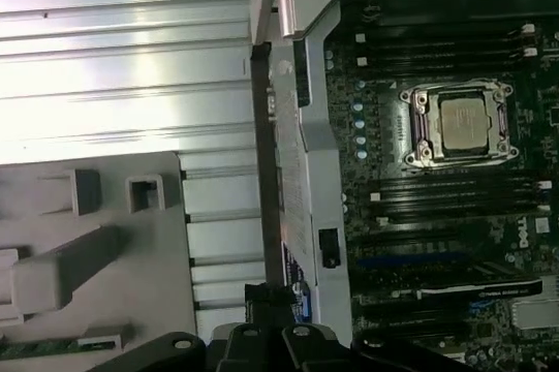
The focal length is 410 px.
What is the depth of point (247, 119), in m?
0.375
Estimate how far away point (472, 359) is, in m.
0.351
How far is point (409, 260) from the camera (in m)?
0.351
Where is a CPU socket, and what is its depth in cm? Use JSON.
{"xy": [459, 123], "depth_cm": 35.4}
